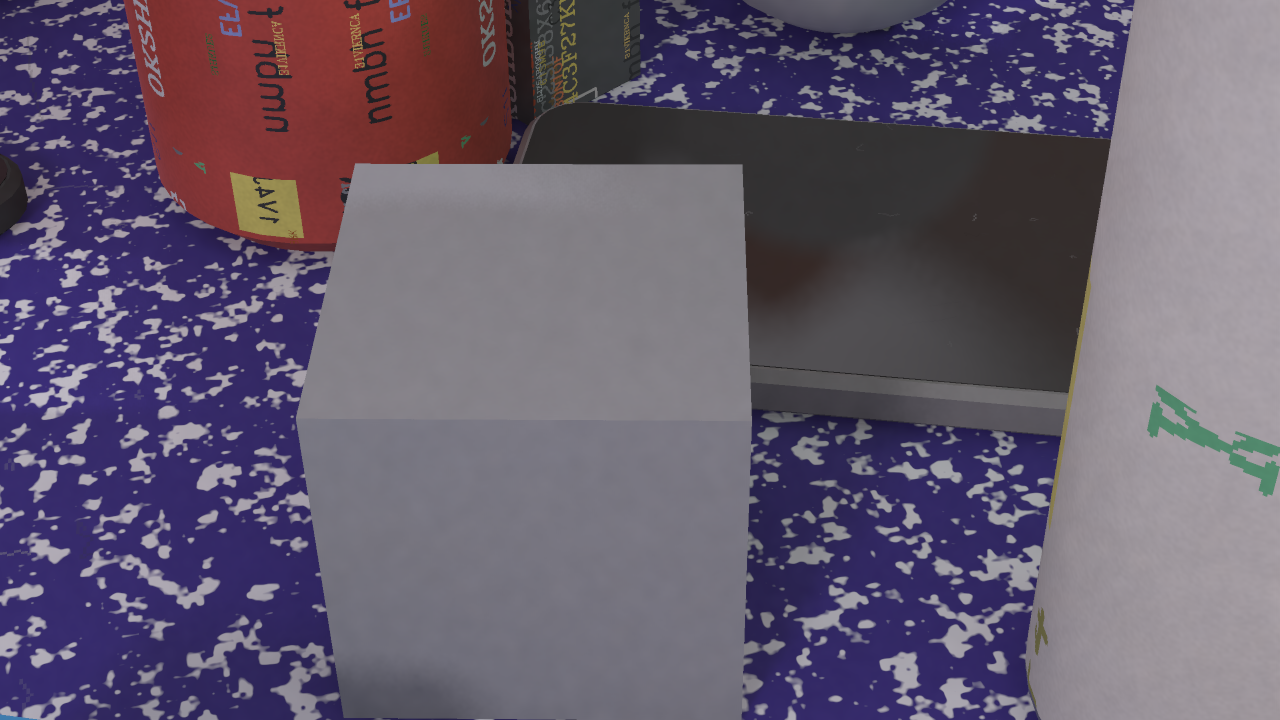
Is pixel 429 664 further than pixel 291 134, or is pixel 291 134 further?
pixel 291 134

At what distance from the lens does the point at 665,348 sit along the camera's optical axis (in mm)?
227

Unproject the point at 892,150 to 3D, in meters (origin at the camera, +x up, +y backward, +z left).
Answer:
(0.035, -0.333, -0.043)

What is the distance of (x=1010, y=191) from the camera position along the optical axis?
324mm

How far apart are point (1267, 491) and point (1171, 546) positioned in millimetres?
15

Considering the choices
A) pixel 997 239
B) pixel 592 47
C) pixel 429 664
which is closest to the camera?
pixel 429 664

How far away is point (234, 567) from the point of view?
0.271 metres

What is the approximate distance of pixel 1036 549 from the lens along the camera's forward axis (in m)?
0.272

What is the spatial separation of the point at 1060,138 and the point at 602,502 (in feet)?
0.474

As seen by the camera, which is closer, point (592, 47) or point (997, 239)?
point (997, 239)

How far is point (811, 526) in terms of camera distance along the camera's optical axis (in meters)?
0.276

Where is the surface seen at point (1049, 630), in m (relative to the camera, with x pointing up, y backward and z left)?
(-0.032, -0.235, -0.049)

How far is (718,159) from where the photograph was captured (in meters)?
0.332

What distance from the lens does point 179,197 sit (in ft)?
1.068

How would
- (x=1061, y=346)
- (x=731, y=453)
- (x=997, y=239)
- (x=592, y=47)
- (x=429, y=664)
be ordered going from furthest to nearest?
(x=592, y=47), (x=997, y=239), (x=1061, y=346), (x=429, y=664), (x=731, y=453)

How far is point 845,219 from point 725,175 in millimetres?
68

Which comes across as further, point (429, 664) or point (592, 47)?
point (592, 47)

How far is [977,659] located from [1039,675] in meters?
0.016

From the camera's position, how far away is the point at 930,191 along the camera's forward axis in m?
0.324

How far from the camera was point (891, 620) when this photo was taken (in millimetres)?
262

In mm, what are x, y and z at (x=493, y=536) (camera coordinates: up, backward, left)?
(-20, -229, 17)

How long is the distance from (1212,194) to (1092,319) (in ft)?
0.099

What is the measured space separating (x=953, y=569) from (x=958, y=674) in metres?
0.019
